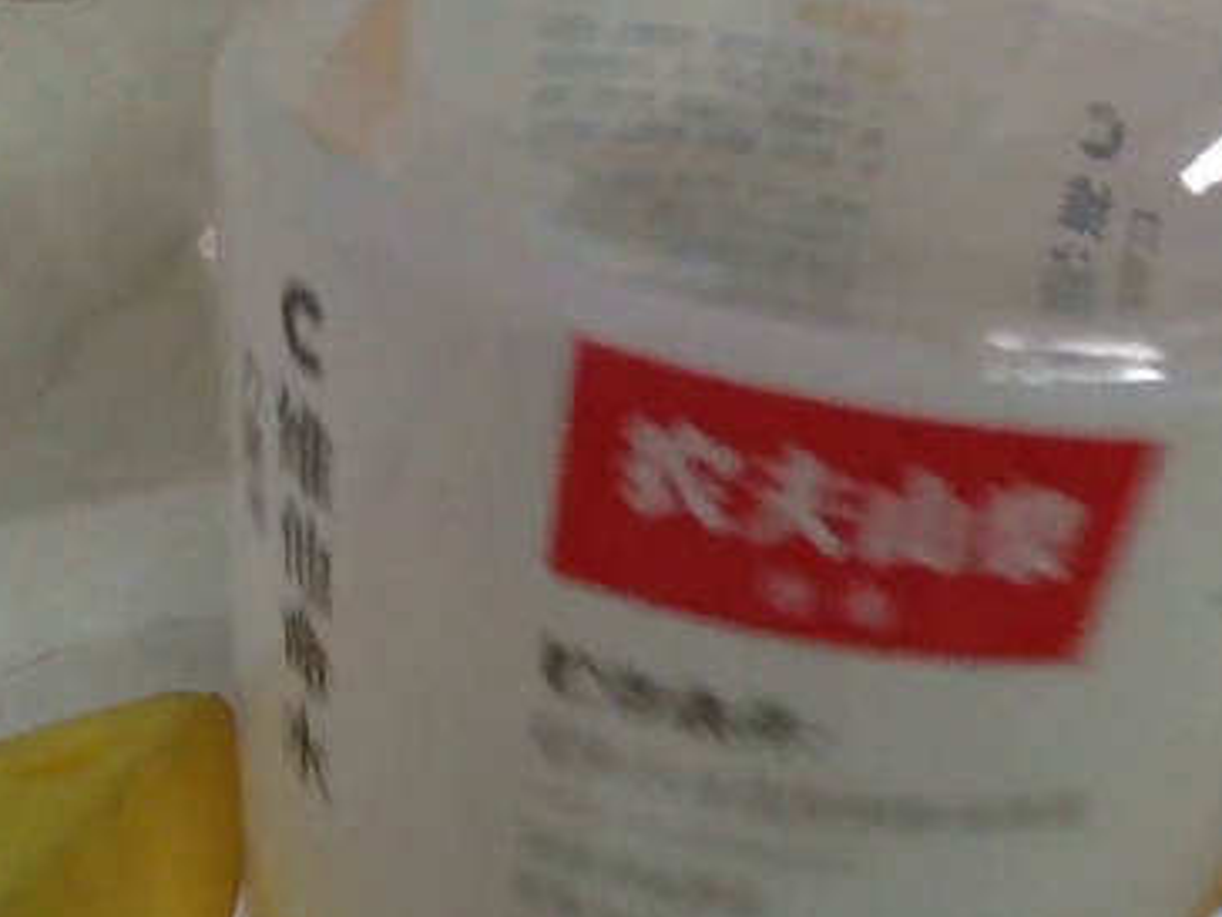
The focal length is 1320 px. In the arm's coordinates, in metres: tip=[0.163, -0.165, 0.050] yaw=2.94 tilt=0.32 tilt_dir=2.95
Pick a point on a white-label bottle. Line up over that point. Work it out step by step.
White-label bottle: pixel (804, 569)
Where the gripper would land: (602, 486)
Error right in the image ≈ -0.006 m, after correcting for the viewing angle (in raw pixels, the point is right of the landing spot)
Error up in the image ≈ 0.040 m, after correcting for the viewing angle (in raw pixels, the point is below the landing spot)
Image right, in the arm's axes = (cos(yaw), sin(yaw)) = (cos(2.94), sin(2.94)) = (-0.980, 0.200)
Image up, in the arm's axes = (-sin(yaw), cos(yaw)) = (-0.200, -0.980)
Move = error right × image right + error up × image up = -0.006 × (-0.980, 0.200) + 0.040 × (-0.200, -0.980) = (-0.002, -0.040) m
Goal = tip + move = (0.163, -0.165) + (-0.002, -0.040) = (0.161, -0.205) m
Distance to move = √((-0.002)² + (-0.040)²) = 0.040 m
Lined up to begin with (within 0.02 m)? 0.040 ≥ 0.02, so no
